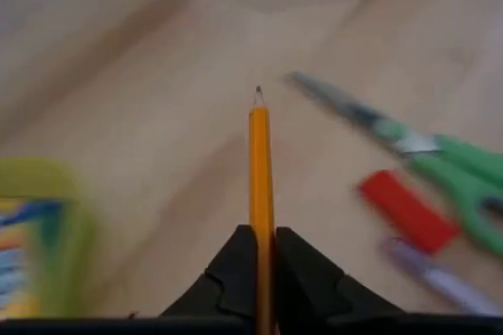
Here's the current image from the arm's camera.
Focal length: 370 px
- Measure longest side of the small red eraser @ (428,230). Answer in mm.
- roughly 49 millimeters
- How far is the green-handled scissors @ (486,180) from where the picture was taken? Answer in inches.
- roughly 7.6 inches
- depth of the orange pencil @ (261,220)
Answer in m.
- roughly 0.103 meters
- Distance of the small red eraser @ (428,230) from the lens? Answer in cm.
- roughly 18.4 centimeters
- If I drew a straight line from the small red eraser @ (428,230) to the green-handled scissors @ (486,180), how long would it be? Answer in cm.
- roughly 4.6 centimeters
